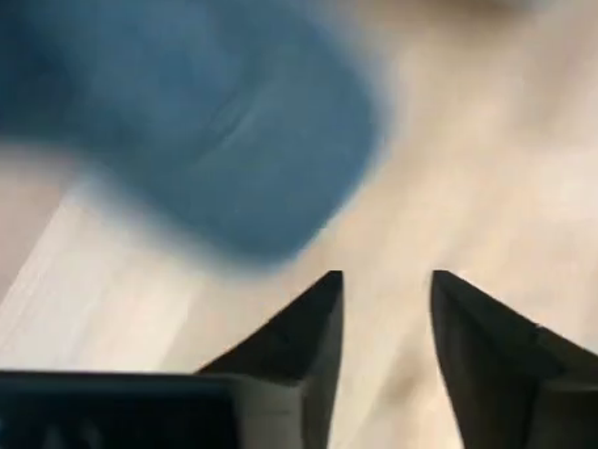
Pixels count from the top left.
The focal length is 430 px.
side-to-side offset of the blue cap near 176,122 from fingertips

About 0.106 m to the left, I think.

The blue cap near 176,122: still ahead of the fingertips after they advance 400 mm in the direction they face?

no

